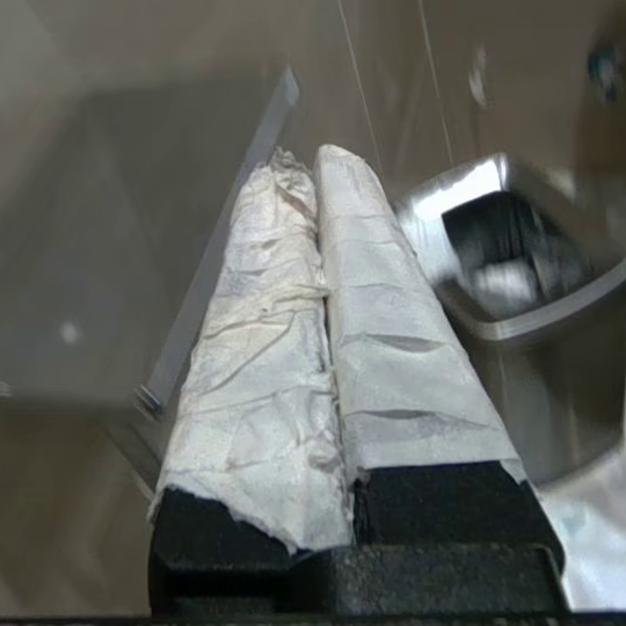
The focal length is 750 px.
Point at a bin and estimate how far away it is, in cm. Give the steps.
Location: (526, 268)
Edges: (474, 163), (617, 441)
Apparent size = sqrt((617 - 474)^2 + (441 - 163)^2) = 313 px
Physical size: about 35.6 cm
Distance = focal length * physical size / apparent size = 750 * 35.6 / 313 = 85.3 cm
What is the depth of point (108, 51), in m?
0.347
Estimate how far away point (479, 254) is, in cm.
87.7
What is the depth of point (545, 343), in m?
0.687
